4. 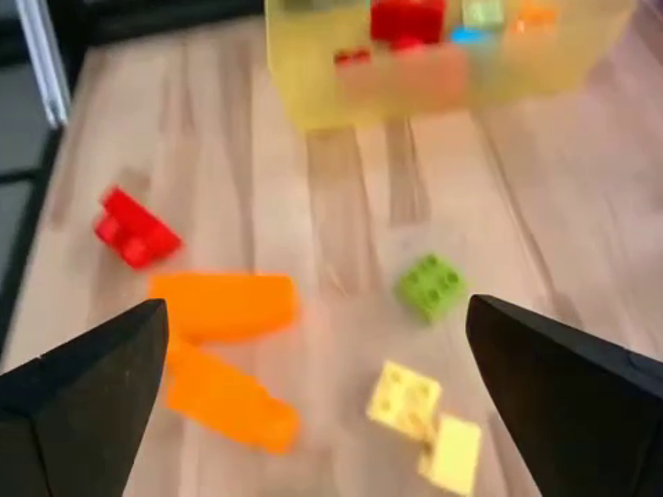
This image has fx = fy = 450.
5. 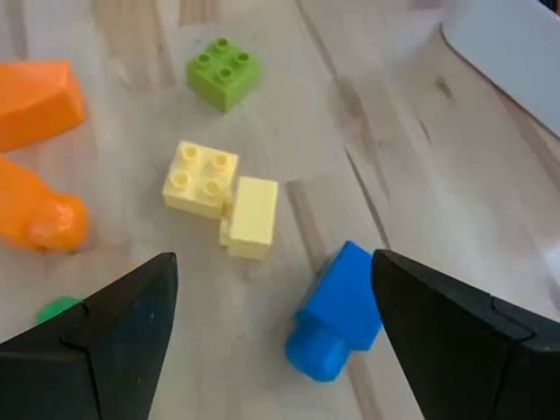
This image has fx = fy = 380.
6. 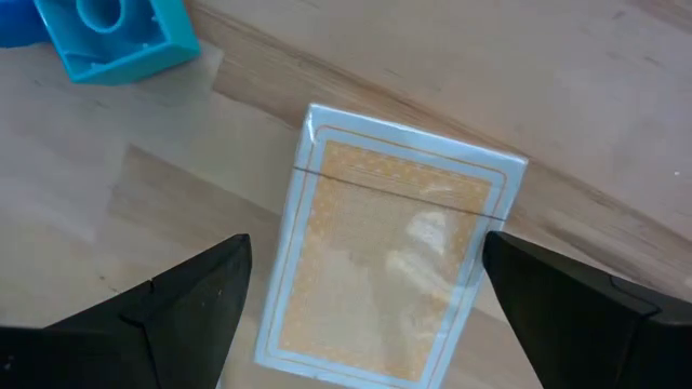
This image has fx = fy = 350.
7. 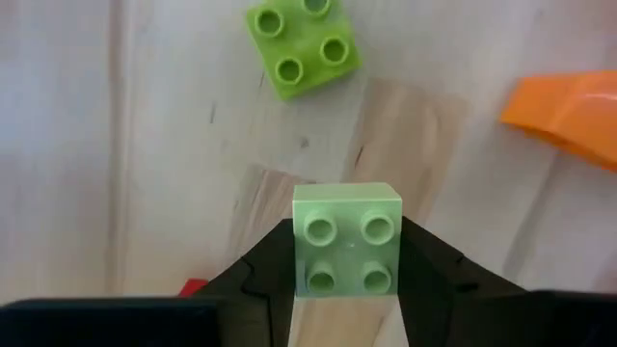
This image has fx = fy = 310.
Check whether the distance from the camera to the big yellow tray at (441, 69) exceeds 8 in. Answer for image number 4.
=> Yes.
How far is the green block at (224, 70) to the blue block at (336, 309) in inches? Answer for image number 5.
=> 6 in.
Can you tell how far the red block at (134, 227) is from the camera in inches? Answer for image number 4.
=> 12 in.
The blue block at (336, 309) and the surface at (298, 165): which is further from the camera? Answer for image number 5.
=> The surface at (298, 165).
